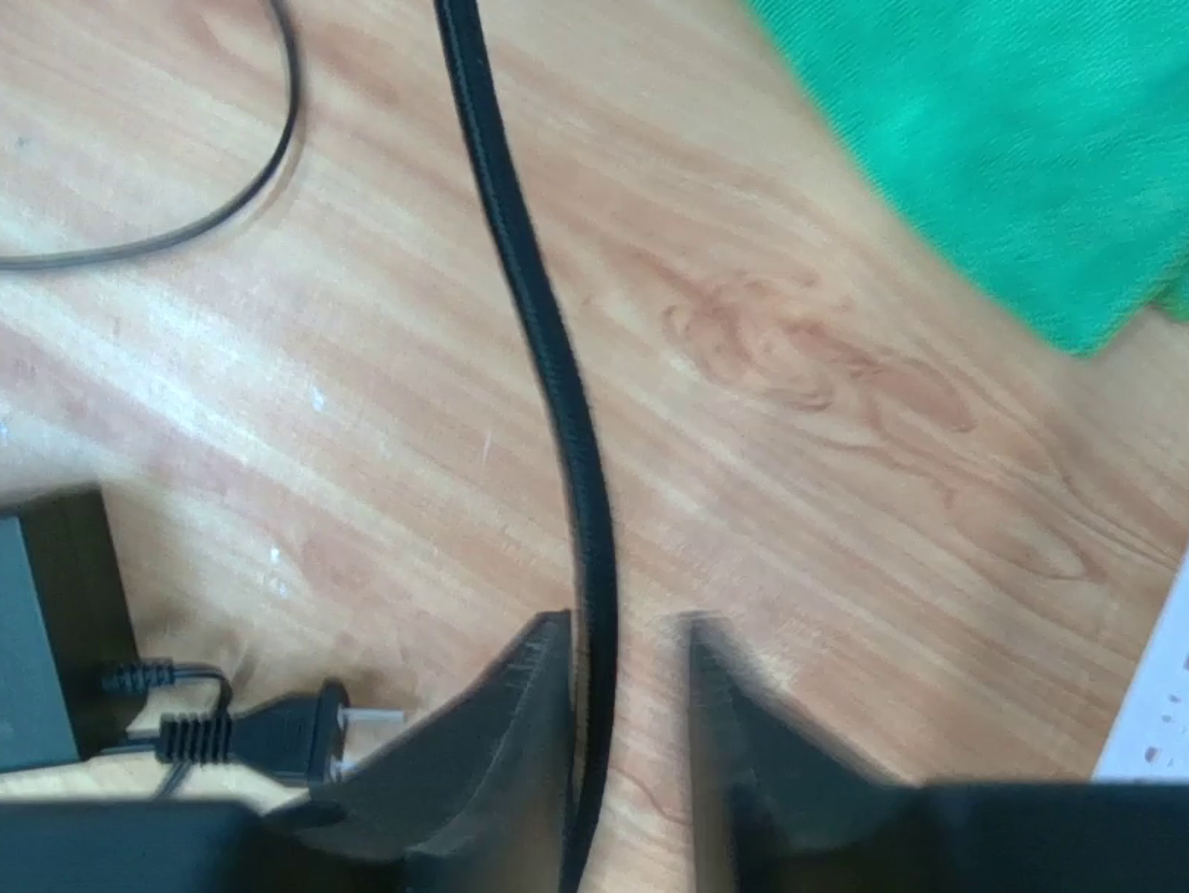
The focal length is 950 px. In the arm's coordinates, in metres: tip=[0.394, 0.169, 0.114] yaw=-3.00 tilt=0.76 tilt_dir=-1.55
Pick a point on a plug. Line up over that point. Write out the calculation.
Plug: at (282, 739)
Spot straight below the gripper: (587, 546)
Error right in the image ≈ -0.074 m
Error up in the image ≈ -0.042 m
Image right, in the arm's axes = (cos(yaw), sin(yaw)) = (cos(-3.00), sin(-3.00)) = (-0.990, -0.141)
Image up, in the arm's axes = (-sin(yaw), cos(yaw)) = (0.141, -0.990)
Move = error right × image right + error up × image up = -0.074 × (-0.990, -0.141) + (-0.042) × (0.141, -0.990) = (0.067, 0.052) m
New position = tip + move = (0.394, 0.169) + (0.067, 0.052) = (0.461, 0.221) m
Distance to move = √(0.067² + 0.052²) = 0.085 m
Already lined up (within 0.02 m)? 0.085 ≥ 0.02, so no
